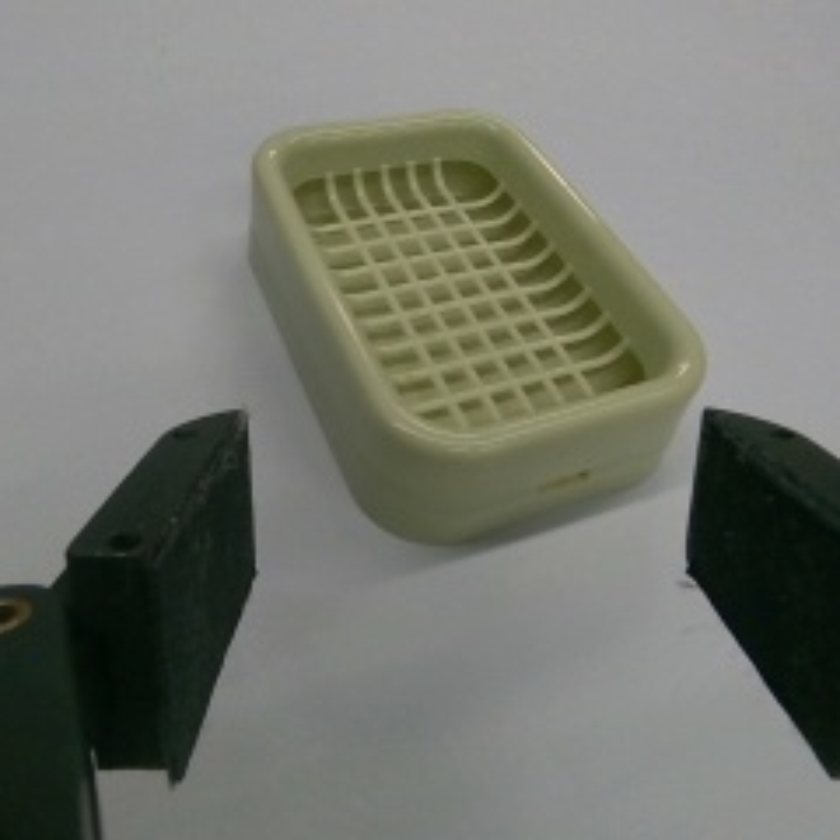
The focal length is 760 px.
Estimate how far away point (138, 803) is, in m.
0.135
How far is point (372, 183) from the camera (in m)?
0.229
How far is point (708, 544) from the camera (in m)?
0.100
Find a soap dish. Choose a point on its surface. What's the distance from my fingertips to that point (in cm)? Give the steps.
Where the fingertips would meet: at (457, 470), depth ≈ 11.4 cm
Soap dish: at (470, 320), depth ≈ 19.7 cm
Forward = object depth - fingertip depth = 19.7 - 11.4 = 8.3 cm
Right of the fingertips ≈ 1.1 cm
Down from the fingertips ≈ -3.3 cm
Total distance = √(forward² + right² + down²) = √(8.3² + 1.1² + (-3.3)²) = 9.0 cm
